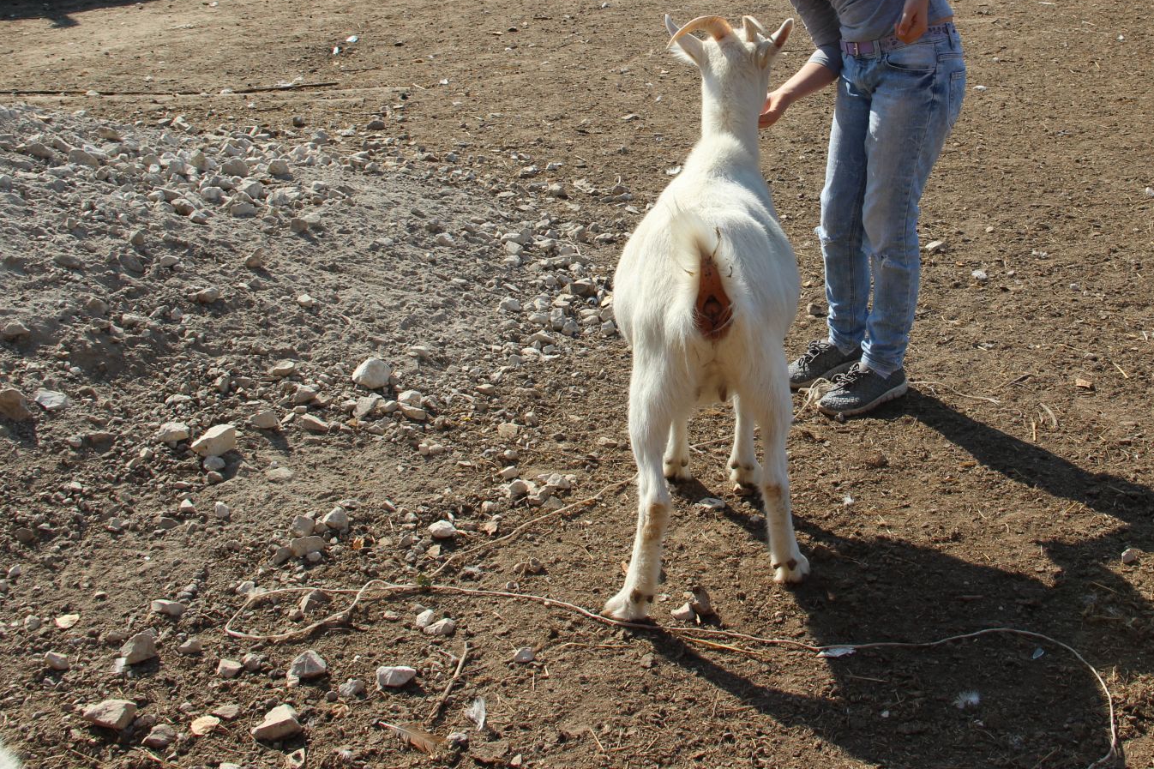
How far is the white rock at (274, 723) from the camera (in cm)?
287.3
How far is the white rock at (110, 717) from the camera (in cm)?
285.2
